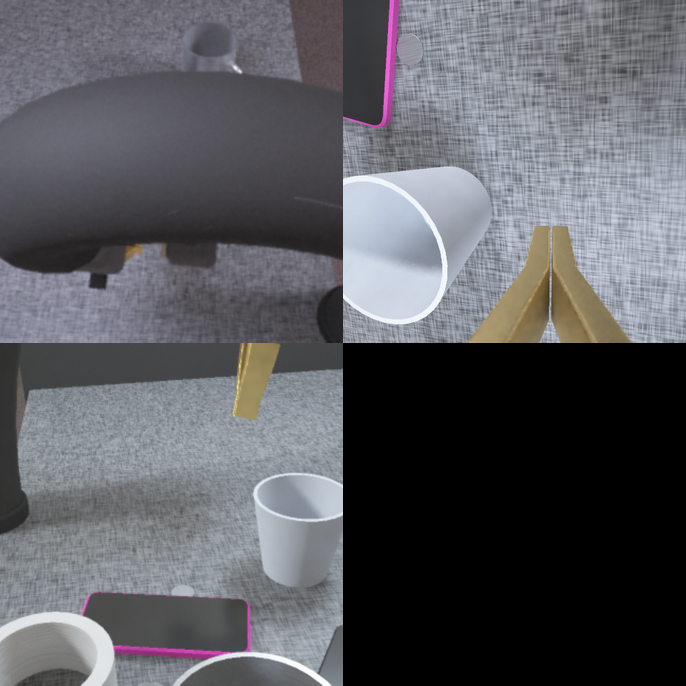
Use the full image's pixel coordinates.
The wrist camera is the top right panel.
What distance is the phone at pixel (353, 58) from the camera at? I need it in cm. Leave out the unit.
26.8
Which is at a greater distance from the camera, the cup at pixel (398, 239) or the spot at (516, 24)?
cup at pixel (398, 239)
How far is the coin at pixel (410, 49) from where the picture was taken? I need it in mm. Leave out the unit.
256
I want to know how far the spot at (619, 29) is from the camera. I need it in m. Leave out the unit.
0.204
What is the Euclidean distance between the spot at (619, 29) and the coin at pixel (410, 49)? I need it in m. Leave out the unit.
0.141
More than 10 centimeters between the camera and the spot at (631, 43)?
Yes
